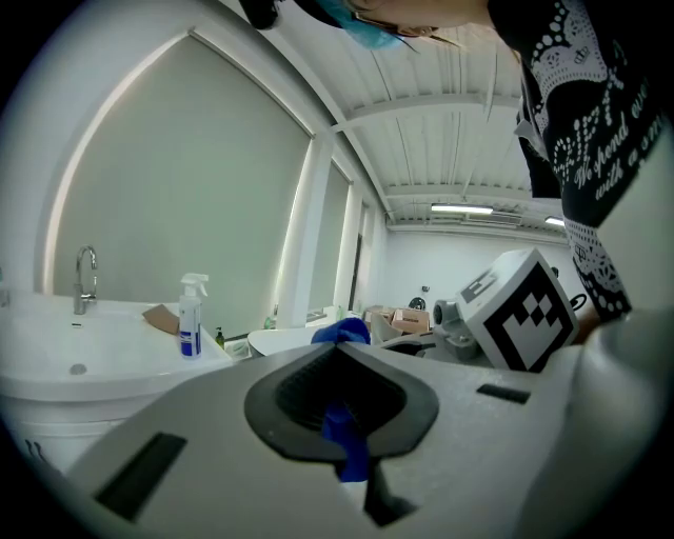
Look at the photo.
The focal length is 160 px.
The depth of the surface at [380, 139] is one hundred seventy-nine centimetres.
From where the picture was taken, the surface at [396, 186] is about two hundred eighty-five centimetres away.
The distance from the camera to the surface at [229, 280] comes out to one hundred centimetres.
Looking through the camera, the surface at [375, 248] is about three hundred thirty centimetres away.
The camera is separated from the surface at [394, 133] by one hundred sixty-four centimetres.
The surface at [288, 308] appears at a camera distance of one hundred thirty-eight centimetres.
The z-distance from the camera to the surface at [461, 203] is two hundred forty-four centimetres.
